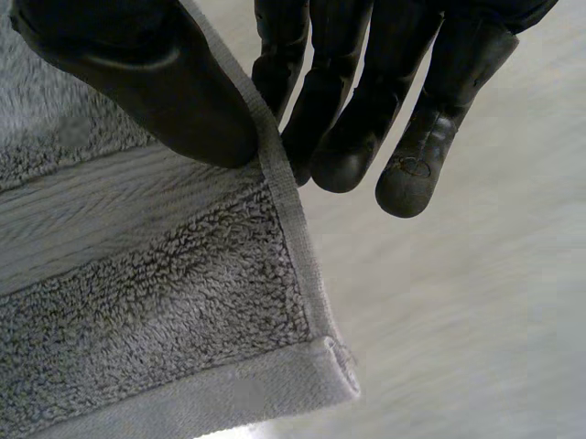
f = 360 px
From where this photo was taken, how far away is point column 547, row 17? Measure in m. Roughly is fine.
Answer: 0.46
Estimate the distance from the camera to point column 420, row 262. Measure in m. Roughly is fine.
Answer: 0.52
distance from point column 287, row 421 to point column 330, row 421? Measure in m. Roughly is fine.
Answer: 0.07
